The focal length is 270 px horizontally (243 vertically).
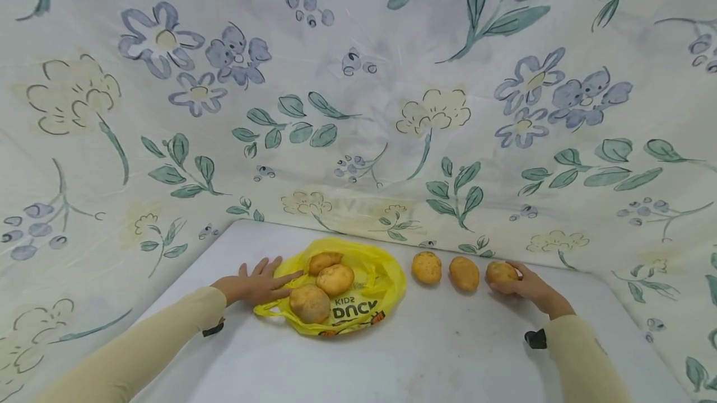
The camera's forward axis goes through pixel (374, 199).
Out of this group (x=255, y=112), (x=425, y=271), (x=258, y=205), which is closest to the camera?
(x=255, y=112)

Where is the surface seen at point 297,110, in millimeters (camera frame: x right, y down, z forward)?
(-153, -196, 537)

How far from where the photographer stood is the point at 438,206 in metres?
0.629

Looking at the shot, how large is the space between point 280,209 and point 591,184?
0.699 metres

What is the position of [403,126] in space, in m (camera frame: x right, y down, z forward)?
(0.055, -0.158, 0.523)

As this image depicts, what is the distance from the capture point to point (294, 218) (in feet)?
2.369

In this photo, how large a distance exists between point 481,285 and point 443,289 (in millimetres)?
101

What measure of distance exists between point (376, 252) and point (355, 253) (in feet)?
0.176

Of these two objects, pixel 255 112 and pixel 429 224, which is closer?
pixel 255 112

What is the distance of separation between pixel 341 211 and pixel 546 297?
475 millimetres

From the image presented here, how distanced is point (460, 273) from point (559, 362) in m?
0.235

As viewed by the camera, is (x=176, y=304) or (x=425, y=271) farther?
(x=425, y=271)

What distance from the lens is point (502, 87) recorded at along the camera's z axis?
441 mm

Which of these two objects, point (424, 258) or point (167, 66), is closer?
point (167, 66)

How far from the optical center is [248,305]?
52.5 cm

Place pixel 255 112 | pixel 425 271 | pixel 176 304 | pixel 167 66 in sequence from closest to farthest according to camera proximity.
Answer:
pixel 176 304 < pixel 167 66 < pixel 255 112 < pixel 425 271

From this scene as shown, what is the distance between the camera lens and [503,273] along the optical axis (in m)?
0.611

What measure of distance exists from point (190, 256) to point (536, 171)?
2.589ft

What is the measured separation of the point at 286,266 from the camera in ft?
2.062

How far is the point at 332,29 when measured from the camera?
17.26 inches

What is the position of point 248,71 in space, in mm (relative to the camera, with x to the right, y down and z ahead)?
(-230, -260, 493)

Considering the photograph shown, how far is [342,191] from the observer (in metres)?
0.646

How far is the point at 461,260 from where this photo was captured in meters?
0.645
